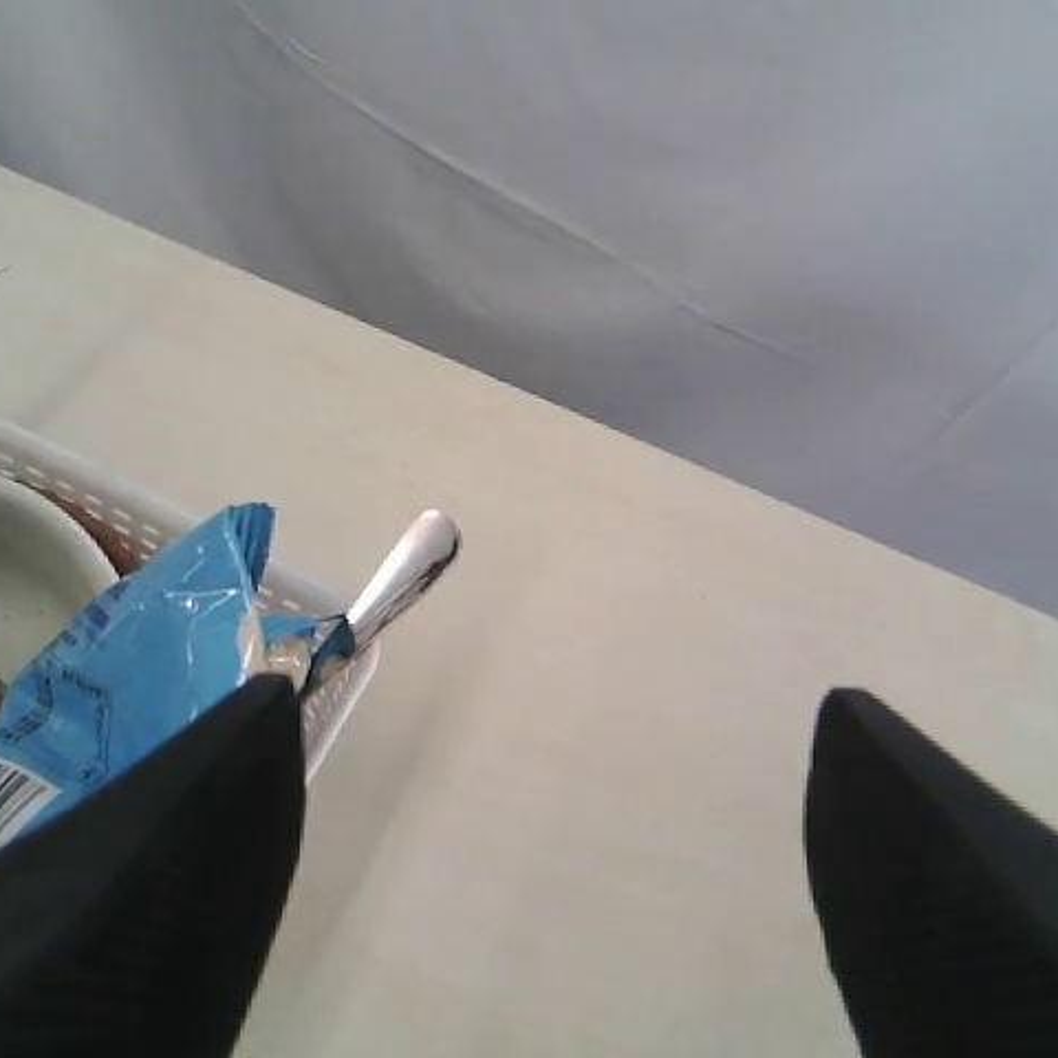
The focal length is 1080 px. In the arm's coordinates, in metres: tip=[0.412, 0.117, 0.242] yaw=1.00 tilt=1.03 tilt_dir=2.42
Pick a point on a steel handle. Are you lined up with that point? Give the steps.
Steel handle: at (406, 563)
Spot straight below the gripper: below the picture
Error right in the picture ≈ 0.003 m
Error up in the picture ≈ 0.128 m
Picture right, in the arm's axes = (cos(yaw), sin(yaw)) = (cos(1.00), sin(1.00)) = (0.540, 0.841)
Picture up, in the arm's axes = (-sin(yaw), cos(yaw)) = (-0.841, 0.540)
Move = error right · picture right + error up · picture up = 0.003 · (0.540, 0.841) + 0.128 · (-0.841, 0.540) = (-0.106, 0.072) m
Target = tip + move = (0.412, 0.117) + (-0.106, 0.072) = (0.306, 0.189) m
Distance to move = √((-0.106)² + 0.072²) = 0.128 m
Lined up (within 0.02 m)? 0.128 ≥ 0.02, so no
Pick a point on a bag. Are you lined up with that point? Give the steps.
Bag: at (117, 664)
Spot straight below the gripper: below the picture
Error right in the picture ≈ -0.061 m
Error up in the picture ≈ 0.061 m
Picture right, in the arm's axes = (cos(yaw), sin(yaw)) = (cos(1.00), sin(1.00)) = (0.540, 0.841)
Picture up, in the arm's axes = (-sin(yaw), cos(yaw)) = (-0.841, 0.540)
Move = error right · picture right + error up · picture up = -0.061 · (0.540, 0.841) + 0.061 · (-0.841, 0.540) = (-0.084, -0.018) m
Target = tip + move = (0.412, 0.117) + (-0.084, -0.018) = (0.328, 0.099) m
Distance to move = √((-0.084)² + (-0.018)²) = 0.086 m
Lined up (within 0.02 m)? 0.086 ≥ 0.02, so no
